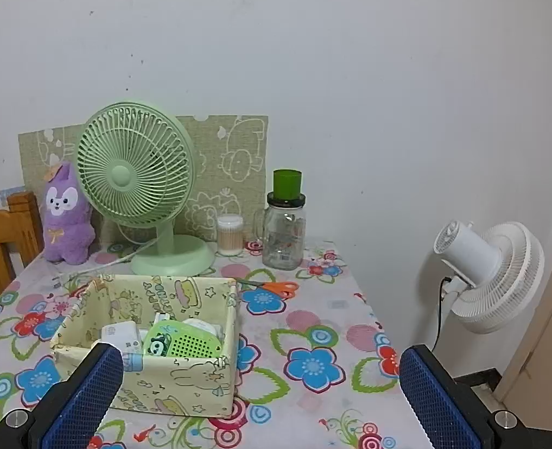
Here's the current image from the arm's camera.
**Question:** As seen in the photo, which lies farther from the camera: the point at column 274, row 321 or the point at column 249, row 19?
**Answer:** The point at column 249, row 19.

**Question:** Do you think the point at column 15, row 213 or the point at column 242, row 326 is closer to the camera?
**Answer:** The point at column 242, row 326.

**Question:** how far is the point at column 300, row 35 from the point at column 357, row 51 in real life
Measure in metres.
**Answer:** About 0.129 m.

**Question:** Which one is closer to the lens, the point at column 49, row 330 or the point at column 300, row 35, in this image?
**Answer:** The point at column 49, row 330.

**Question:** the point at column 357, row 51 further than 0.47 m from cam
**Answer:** Yes.

